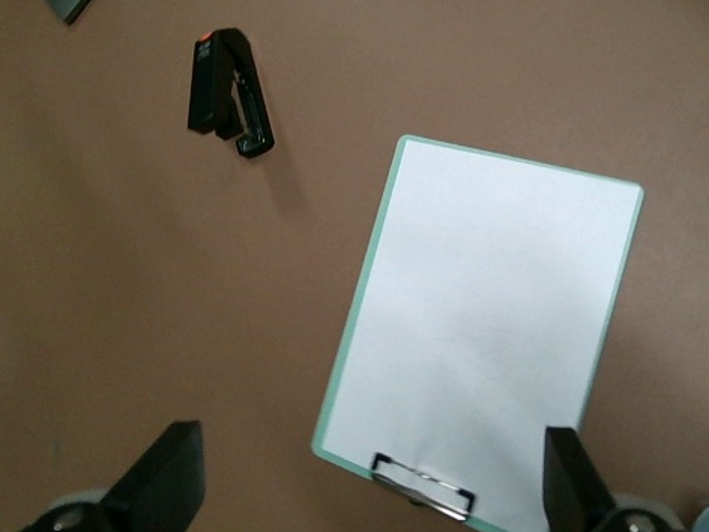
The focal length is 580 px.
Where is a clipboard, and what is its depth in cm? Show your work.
Position in the image: (481, 346)
Edges: (426, 503), (522, 160)
Span in pixels = √((522 - 426)² + (503 - 160)²) = 356 px
Physical span ≈ 30.3 cm
Distance from the camera = focal length · physical span / span in pixels = 580 · 30.3 / 356 = 49.4 cm
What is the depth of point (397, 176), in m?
0.545
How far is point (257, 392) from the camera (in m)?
0.569
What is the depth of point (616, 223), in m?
0.471
